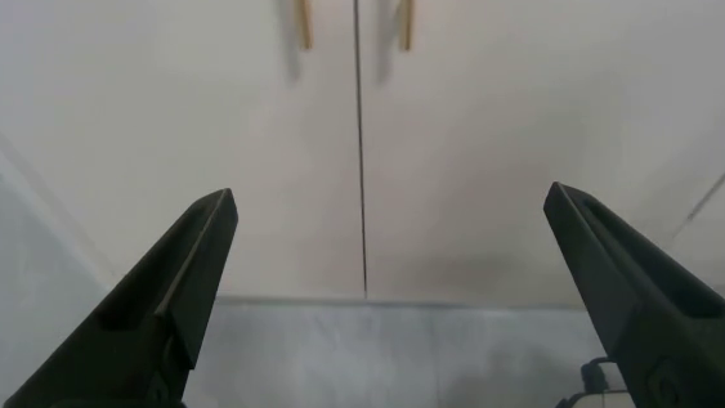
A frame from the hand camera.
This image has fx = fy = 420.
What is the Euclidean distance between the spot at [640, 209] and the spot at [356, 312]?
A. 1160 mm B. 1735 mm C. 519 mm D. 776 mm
C.
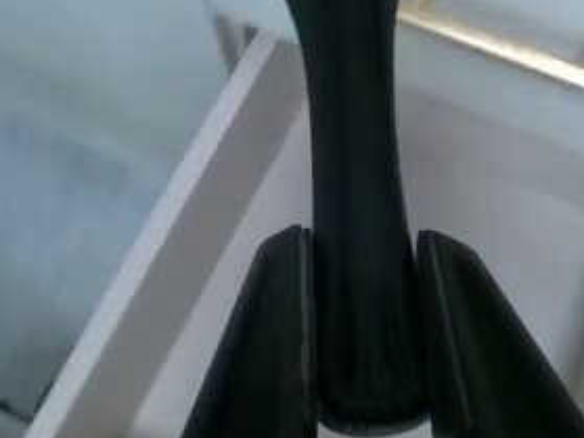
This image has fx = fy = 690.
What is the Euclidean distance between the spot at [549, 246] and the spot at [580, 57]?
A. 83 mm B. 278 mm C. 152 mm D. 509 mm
B.
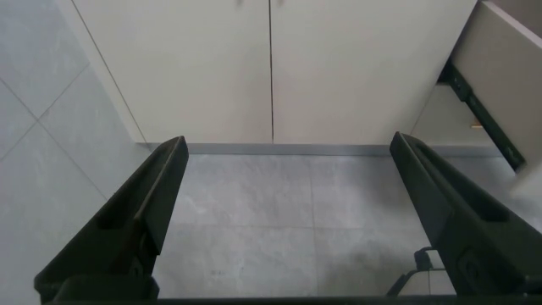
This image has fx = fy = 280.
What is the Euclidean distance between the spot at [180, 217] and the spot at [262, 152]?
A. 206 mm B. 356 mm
B.
